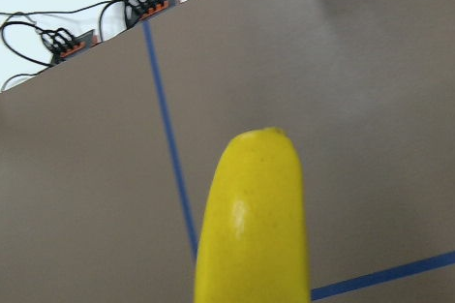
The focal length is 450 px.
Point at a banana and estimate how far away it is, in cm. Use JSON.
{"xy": [253, 286], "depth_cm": 12.9}
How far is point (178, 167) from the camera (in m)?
0.547
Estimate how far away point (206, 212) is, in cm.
15.4
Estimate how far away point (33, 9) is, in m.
0.914
